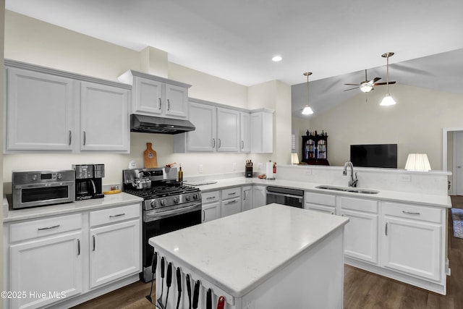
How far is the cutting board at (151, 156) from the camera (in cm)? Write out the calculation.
Opposite edges: (149, 142), (150, 168)
True size ≈ 35.2 cm
Size in the image = √((150 - 149)² + (168 - 142)²) = 26 px
Focal length ≈ 230 px
Depth = focal length × true size / size in the image = 230 × 35.2 / 26 = 311.4 cm
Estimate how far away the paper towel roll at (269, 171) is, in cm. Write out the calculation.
Opposite edges: (269, 161), (269, 179)
True size ≈ 31.5 cm
Size in the image = 179 - 161 = 18 px
Depth = focal length × true size / size in the image = 230 × 31.5 / 18 = 402.5 cm
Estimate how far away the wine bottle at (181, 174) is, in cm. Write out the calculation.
Opposite edges: (180, 164), (180, 182)
True size ≈ 26.3 cm
Size in the image = 182 - 164 = 18 px
Depth = focal length × true size / size in the image = 230 × 26.3 / 18 = 336.1 cm
